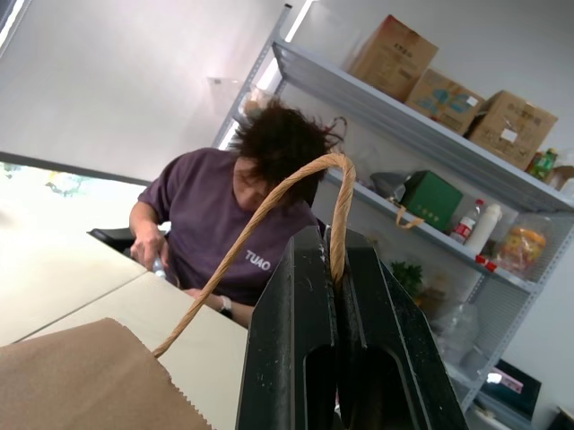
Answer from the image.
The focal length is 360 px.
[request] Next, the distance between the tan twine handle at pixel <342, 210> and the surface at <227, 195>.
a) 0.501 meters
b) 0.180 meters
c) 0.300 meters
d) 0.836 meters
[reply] d
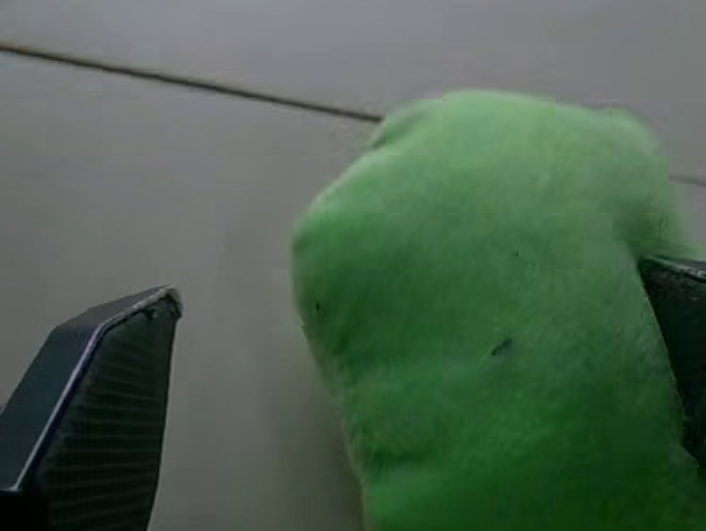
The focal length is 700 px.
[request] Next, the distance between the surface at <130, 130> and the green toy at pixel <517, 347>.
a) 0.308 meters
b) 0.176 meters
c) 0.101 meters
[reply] c
